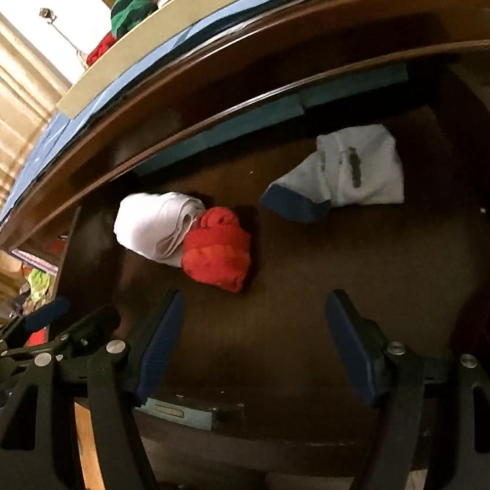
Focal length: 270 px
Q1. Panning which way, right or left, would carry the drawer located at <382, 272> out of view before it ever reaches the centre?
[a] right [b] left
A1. b

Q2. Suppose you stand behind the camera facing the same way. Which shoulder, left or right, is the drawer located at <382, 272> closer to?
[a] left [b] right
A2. b

